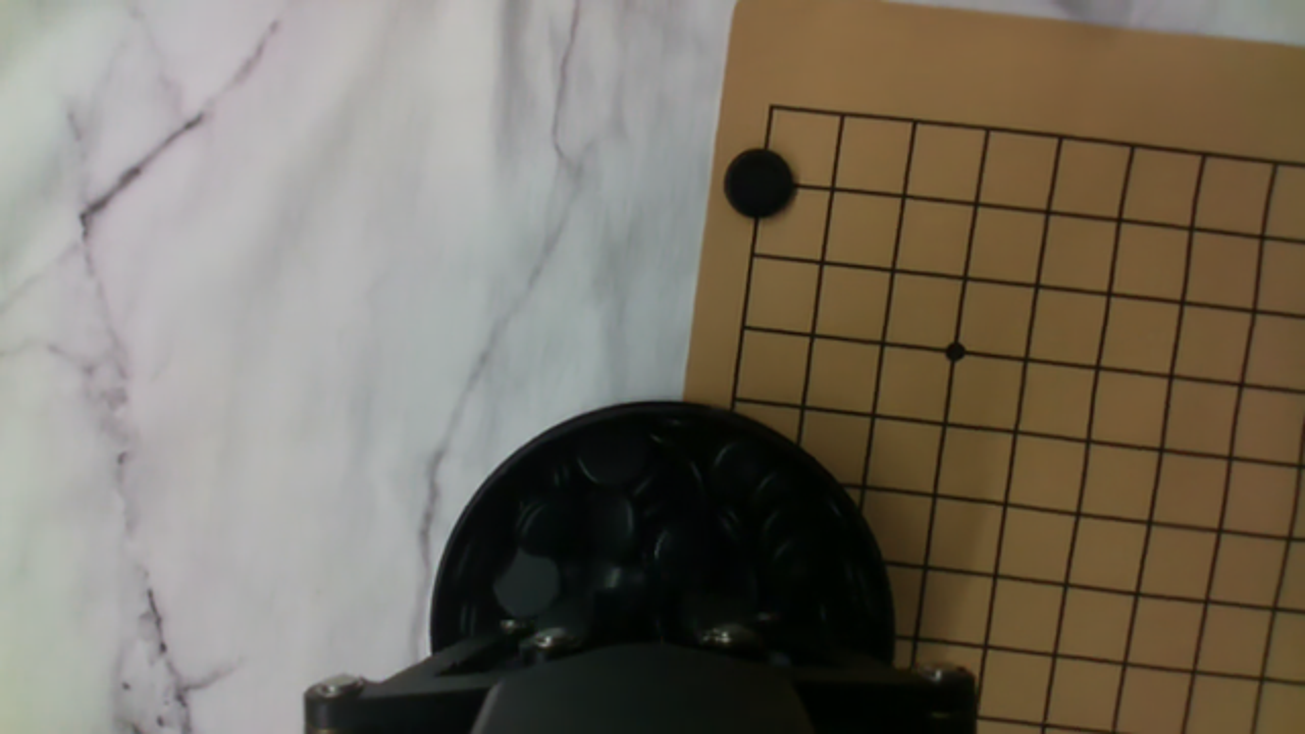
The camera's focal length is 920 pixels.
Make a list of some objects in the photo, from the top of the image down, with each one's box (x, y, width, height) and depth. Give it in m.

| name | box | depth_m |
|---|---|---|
| wooden go board | [685, 0, 620, 734] | 0.292 |
| black go stone | [724, 149, 73, 69] | 0.291 |
| black round bowl | [430, 402, 465, 261] | 0.259 |

